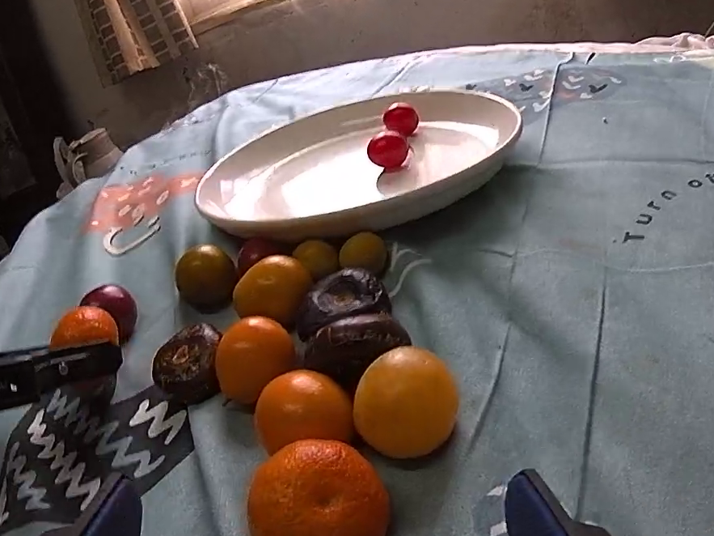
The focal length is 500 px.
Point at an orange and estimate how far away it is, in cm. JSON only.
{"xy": [317, 502], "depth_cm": 14.0}
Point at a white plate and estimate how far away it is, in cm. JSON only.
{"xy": [308, 177], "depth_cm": 39.8}
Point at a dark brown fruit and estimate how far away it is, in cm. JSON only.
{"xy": [187, 359], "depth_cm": 23.6}
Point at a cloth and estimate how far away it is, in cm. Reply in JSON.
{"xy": [690, 312], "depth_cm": 17.0}
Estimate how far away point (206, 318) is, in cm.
29.3
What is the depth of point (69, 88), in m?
1.446
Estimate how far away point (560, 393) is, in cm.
17.2
